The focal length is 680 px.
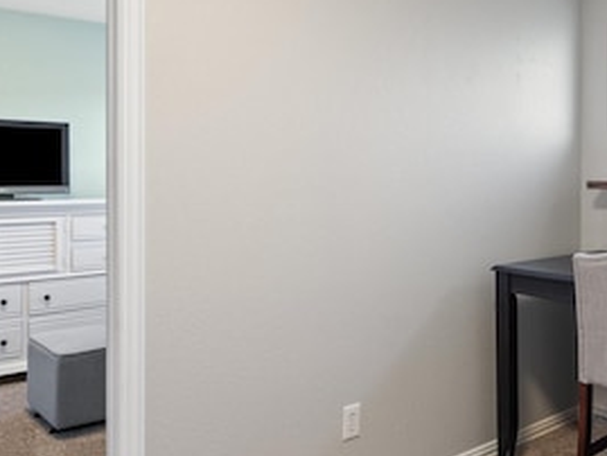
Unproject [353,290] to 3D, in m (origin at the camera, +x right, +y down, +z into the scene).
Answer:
(0.19, 0.22, 2.47)

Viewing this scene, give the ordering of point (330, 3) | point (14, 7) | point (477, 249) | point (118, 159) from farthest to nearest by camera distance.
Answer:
point (14, 7) > point (477, 249) > point (330, 3) > point (118, 159)

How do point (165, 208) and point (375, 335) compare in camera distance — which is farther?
point (375, 335)

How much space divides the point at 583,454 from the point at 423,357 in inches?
26.9

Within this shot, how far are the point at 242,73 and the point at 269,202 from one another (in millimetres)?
421

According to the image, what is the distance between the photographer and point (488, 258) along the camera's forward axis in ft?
9.44

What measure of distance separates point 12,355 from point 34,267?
21.2 inches

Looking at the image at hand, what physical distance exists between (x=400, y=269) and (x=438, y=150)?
508 mm

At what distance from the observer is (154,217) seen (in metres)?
2.02

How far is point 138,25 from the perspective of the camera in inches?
75.6

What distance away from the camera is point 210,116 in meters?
2.10

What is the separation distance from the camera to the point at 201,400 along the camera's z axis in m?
2.16

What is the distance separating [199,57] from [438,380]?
1.58 metres

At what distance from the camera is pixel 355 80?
2.40m

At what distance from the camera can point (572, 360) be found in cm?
326

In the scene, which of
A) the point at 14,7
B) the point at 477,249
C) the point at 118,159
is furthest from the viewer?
the point at 14,7

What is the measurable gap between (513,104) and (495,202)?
17.8 inches

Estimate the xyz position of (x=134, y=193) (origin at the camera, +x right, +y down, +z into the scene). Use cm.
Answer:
(-46, -10, 197)

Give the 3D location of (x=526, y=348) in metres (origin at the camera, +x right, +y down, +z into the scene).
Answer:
(1.04, 0.55, 3.06)

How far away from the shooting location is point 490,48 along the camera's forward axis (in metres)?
2.81

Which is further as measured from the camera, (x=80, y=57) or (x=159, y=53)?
(x=80, y=57)

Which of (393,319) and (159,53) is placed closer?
(159,53)

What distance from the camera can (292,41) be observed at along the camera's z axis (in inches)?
88.2
